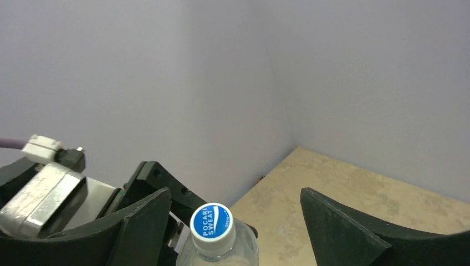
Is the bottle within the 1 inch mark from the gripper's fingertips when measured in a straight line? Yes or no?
No
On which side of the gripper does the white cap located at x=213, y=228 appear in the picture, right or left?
Left
